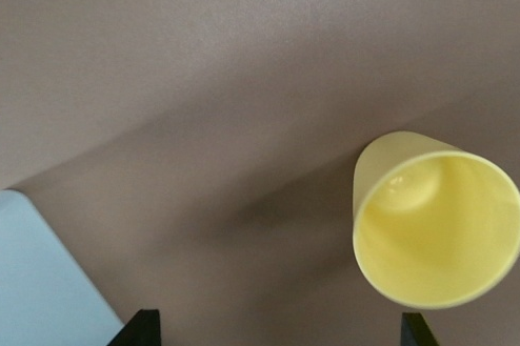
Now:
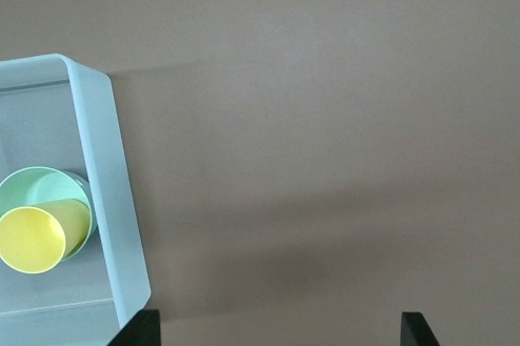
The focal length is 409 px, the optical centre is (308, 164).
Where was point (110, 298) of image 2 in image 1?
out of view
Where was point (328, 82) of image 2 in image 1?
[454, 63]
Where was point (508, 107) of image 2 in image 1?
out of view
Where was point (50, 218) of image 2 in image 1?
out of view
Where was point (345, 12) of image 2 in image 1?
out of view
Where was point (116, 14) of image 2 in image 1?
out of view
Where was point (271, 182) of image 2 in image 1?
hidden
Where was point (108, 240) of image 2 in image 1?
out of view
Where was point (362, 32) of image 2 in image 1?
out of view
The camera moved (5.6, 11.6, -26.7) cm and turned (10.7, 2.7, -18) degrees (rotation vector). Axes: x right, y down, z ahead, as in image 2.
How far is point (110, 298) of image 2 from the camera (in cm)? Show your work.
Match in image 1: out of view, so can't triangulate
Depth ≈ 54.9 cm
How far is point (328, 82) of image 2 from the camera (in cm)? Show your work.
Match in image 1: (454, 63)
Lens distortion: small
Corrected for the turn = (454, 63) rotated by (-10.7, -2.7, 18) degrees = (442, 186)
Disparity in x = 442 - 328 = 114 px
Pixels from centre = 442 - 308 = 134 px
Depth = (focal length × move right - pixels from centre × move ahead) / disparity = (409 × 5.6 - 134 × (-26.7)) / 114 = (2290.4 - (-3577.8)) / 114 = 5868.2 / 114 = 51.5 cm
